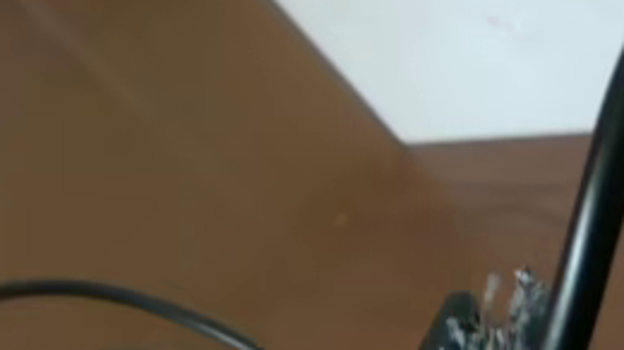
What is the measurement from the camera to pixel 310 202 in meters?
1.081

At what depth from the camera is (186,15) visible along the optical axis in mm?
1007

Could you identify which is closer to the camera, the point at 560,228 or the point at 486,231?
the point at 560,228

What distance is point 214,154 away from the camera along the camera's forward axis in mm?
1020

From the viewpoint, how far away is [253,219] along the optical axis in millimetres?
1044

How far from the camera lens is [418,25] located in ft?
2.879

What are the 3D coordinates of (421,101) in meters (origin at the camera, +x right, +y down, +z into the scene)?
(0.143, -0.095, 1.014)

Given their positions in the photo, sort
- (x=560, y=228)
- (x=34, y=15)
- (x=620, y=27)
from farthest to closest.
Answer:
1. (x=34, y=15)
2. (x=560, y=228)
3. (x=620, y=27)

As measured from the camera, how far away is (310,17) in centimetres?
103.4

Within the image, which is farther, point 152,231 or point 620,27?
point 152,231

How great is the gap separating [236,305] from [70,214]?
22.7 cm

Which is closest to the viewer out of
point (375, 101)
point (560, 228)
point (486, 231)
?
point (560, 228)

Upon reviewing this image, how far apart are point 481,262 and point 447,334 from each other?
29.09 inches

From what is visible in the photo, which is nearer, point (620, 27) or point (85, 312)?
point (620, 27)

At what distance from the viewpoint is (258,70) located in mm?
1049

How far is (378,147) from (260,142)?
17.7 centimetres

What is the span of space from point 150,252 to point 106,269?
0.050 meters

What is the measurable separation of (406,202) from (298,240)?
0.517 ft

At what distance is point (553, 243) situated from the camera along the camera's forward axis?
736mm

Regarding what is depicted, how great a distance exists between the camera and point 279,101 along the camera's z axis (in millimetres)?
1062

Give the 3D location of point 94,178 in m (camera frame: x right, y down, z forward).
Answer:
(-0.238, 0.001, 0.958)

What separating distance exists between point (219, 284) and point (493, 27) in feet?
1.550

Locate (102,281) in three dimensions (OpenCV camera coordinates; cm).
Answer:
(-22.7, 11.6, 96.1)
